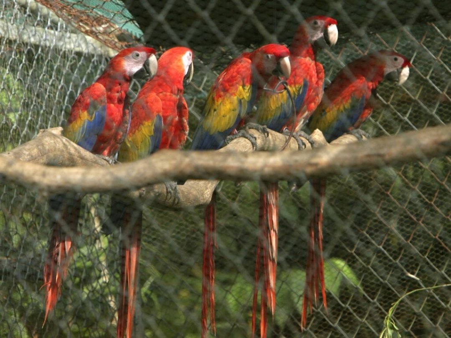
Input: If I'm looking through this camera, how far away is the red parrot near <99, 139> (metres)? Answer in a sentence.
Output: The distance between the lens and the red parrot near <99, 139> is 2.78 m.
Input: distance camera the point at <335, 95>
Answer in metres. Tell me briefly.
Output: The scene depth at the point at <335, 95> is 3.23 m.
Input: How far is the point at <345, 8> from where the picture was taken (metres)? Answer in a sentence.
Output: From where the picture was taken, the point at <345, 8> is about 2.83 m away.
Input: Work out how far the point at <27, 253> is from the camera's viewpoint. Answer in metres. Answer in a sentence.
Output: The distance from the camera to the point at <27, 253> comes out to 2.99 m.
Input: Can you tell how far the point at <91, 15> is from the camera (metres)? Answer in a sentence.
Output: Relative to the camera, the point at <91, 15> sits at a depth of 3.09 m.
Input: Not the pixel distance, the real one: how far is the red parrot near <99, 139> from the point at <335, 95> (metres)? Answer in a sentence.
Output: The 3D distance between the red parrot near <99, 139> and the point at <335, 95> comes to 0.87 m.
